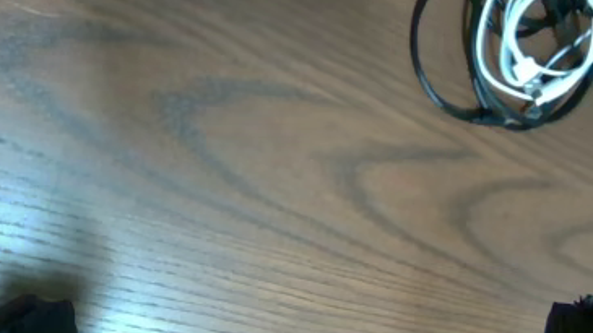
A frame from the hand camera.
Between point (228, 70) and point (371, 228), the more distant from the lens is point (371, 228).
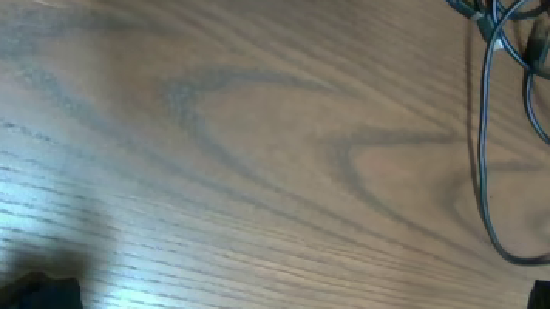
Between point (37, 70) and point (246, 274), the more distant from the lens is point (246, 274).
